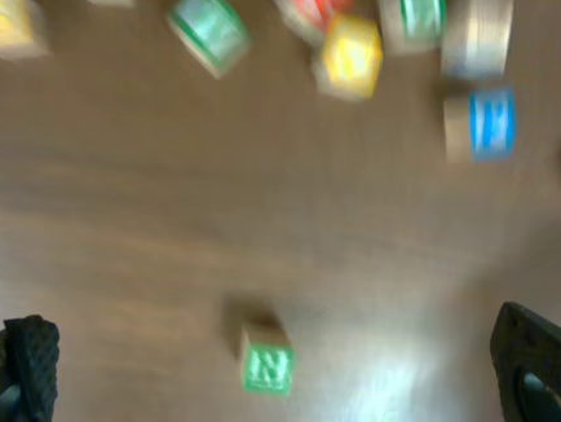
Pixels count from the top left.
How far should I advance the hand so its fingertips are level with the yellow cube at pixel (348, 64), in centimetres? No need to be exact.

In the gripper's forward direction, the gap from the tips to the yellow cube at pixel (348, 64) measures 20 cm.

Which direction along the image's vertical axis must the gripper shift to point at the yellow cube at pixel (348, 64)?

For the jaws to point directly at the yellow cube at pixel (348, 64), the camera frame direction is up.

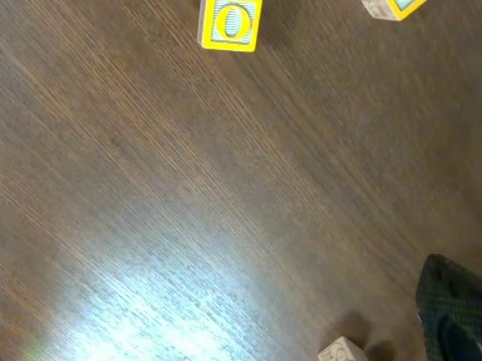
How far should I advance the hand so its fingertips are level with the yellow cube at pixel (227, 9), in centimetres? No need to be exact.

In the gripper's forward direction, the gap from the tips to the yellow cube at pixel (227, 9) measures 16 cm.

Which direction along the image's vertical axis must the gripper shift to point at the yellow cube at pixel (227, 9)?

For the jaws to point directly at the yellow cube at pixel (227, 9), the camera frame direction is up.

